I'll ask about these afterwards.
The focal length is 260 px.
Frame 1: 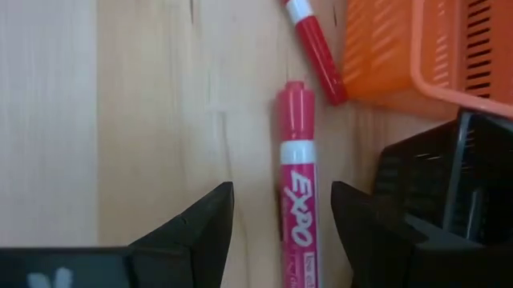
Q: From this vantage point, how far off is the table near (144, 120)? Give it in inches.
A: Around 4.4 inches.
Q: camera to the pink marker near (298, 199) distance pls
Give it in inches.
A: Around 4.6 inches.
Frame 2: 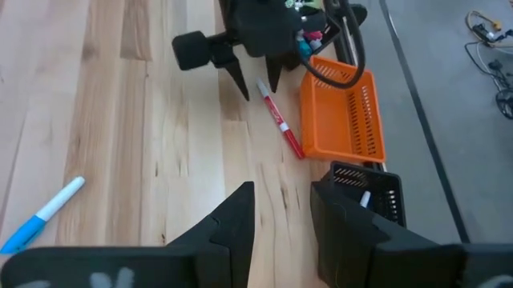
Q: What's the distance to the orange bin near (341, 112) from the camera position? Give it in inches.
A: Maybe 17.0 inches.
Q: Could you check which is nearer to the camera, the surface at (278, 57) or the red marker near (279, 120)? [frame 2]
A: It looks like the surface at (278, 57) is nearer.
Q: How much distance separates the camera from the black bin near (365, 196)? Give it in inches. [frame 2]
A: 15.1 inches.
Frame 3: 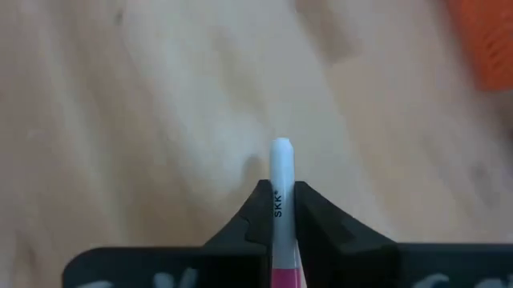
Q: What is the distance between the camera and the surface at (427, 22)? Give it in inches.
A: It's roughly 7.0 inches from the lens.
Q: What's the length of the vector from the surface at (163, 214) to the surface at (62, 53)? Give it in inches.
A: It's about 3.5 inches.
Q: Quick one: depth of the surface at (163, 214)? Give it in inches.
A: It's 4.7 inches away.
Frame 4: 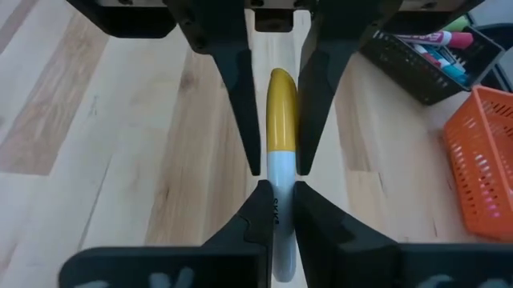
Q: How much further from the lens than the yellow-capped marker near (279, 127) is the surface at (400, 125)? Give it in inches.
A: Estimated 7.6 inches.
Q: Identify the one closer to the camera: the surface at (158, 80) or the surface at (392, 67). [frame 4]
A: It's the surface at (158, 80).
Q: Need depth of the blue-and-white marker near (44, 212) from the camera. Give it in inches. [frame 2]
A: The camera is 9.9 inches from the blue-and-white marker near (44, 212).
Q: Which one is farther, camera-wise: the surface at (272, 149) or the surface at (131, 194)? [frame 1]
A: It would be the surface at (272, 149).
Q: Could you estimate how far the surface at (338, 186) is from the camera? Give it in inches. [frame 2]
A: About 14.9 inches.
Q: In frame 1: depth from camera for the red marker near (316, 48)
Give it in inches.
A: Approximately 5.2 inches.
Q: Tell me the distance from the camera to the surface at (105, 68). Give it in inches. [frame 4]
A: The surface at (105, 68) sits about 10.7 inches away.
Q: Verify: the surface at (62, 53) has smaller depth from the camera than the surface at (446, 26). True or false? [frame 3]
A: true
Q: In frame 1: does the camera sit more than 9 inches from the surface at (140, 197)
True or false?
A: false
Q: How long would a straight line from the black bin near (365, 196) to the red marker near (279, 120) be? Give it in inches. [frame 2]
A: 6.6 inches
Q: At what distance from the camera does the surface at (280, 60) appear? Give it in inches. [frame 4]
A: It's 12.6 inches away.
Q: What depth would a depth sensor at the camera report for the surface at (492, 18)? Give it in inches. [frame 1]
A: Close to 6.2 inches.
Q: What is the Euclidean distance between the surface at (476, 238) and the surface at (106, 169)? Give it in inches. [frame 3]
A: 8.3 inches or so.
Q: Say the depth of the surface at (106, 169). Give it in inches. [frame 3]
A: Looks like 4.5 inches.
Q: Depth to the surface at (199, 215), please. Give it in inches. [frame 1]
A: 2.9 inches from the camera.
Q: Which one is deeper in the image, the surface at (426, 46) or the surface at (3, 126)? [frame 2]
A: It would be the surface at (426, 46).
